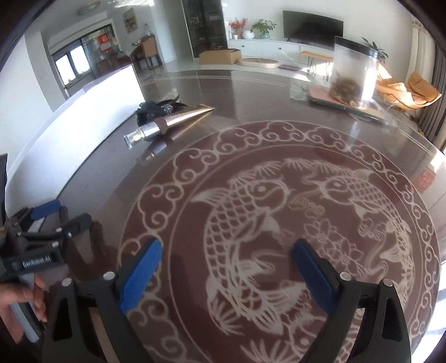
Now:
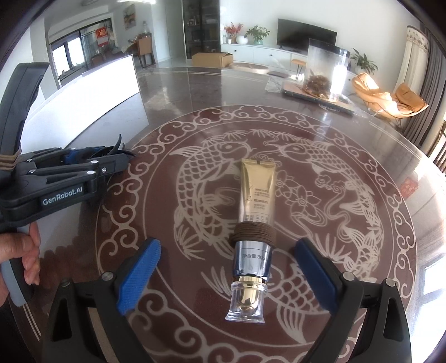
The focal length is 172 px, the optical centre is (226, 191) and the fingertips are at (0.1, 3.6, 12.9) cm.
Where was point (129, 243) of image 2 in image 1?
[159, 315]
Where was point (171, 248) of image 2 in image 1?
[206, 323]
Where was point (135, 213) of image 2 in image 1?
[160, 281]
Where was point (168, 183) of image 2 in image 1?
[194, 245]
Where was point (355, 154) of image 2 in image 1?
[393, 180]
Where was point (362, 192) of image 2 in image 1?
[400, 232]
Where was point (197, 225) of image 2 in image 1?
[234, 299]
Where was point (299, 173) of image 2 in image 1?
[342, 220]
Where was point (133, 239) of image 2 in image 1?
[163, 311]
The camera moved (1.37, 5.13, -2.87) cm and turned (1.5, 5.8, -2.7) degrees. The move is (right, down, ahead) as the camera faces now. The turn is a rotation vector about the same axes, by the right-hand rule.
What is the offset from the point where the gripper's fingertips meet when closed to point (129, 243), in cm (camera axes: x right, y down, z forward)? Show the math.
Match in image 1: (159, 315)
Lens distortion: too large to triangulate
Depth by eye ≈ 11.8 cm
Right of the camera ≈ -7.8 cm
Down from the camera ≈ 4.1 cm
Offset = (right, down, depth) - fingertips = (-7.8, 4.1, 11.8) - (0.1, 3.6, 12.9) = (-7.9, 0.5, -1.1) cm
Would closing now pinch that exact spot? no
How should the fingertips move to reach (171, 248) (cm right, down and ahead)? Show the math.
Match in image 1: (206, 323)
Lens distortion: too large to triangulate
Depth by eye ≈ 11.8 cm
Right of the camera ≈ -4.1 cm
Down from the camera ≈ 4.1 cm
Offset = (right, down, depth) - fingertips = (-4.1, 4.1, 11.8) - (0.1, 3.6, 12.9) = (-4.2, 0.5, -1.1) cm
Would closing now pinch that exact spot? maybe
